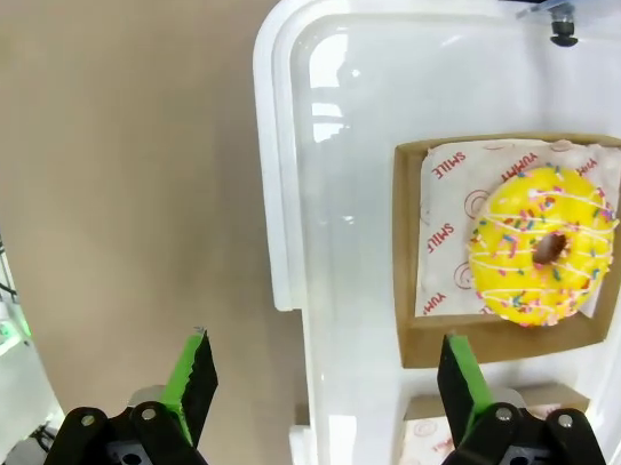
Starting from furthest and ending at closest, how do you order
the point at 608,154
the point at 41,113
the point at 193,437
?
1. the point at 41,113
2. the point at 608,154
3. the point at 193,437

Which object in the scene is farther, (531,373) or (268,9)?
(531,373)

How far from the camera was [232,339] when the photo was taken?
28.2 cm

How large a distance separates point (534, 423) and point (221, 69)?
226 mm

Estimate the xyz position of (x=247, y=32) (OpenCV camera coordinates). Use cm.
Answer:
(-3.6, -11.4, 21.6)

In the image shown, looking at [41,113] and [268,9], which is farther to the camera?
[41,113]

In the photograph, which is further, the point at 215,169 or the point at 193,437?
the point at 215,169

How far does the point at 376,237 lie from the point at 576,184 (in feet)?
0.39

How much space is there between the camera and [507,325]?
0.799 ft

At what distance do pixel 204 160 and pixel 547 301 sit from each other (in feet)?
0.72

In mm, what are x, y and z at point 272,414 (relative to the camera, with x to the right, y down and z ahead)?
(-29, 141, 301)

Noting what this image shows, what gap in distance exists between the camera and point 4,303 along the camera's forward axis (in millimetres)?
473

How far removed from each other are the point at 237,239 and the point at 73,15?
0.627 ft

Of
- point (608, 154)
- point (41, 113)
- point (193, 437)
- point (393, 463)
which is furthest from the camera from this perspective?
point (393, 463)

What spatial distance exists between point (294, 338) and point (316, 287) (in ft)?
0.16

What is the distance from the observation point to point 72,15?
219 millimetres

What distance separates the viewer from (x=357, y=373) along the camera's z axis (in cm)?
27.3

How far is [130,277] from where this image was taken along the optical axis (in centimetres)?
27.5

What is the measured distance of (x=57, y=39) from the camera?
22.5 cm

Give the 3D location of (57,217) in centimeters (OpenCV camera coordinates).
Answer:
(-18.6, -1.0, 26.7)

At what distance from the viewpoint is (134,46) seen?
224 millimetres

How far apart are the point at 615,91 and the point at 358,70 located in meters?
0.16

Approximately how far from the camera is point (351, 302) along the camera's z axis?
0.838 feet
